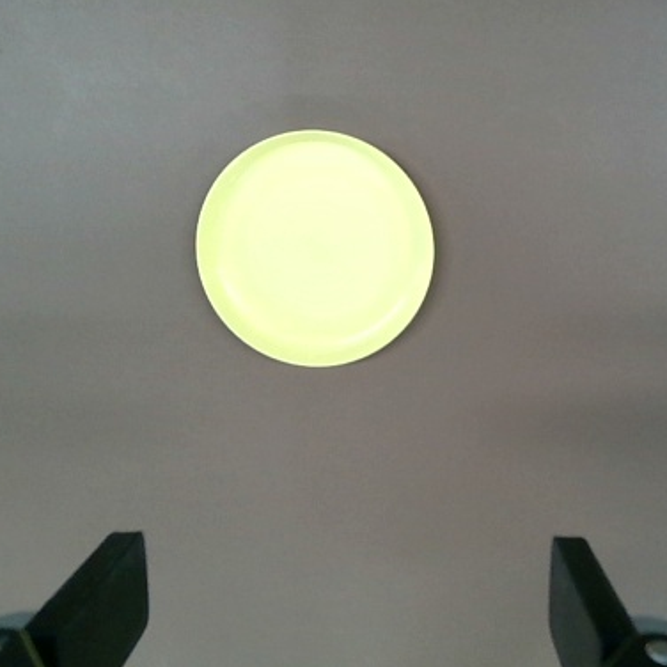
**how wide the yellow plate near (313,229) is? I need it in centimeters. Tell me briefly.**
The yellow plate near (313,229) is approximately 18.5 centimeters in width.

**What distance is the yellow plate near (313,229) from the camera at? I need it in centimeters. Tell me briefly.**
In this image, the depth of the yellow plate near (313,229) is roughly 54.2 centimeters.

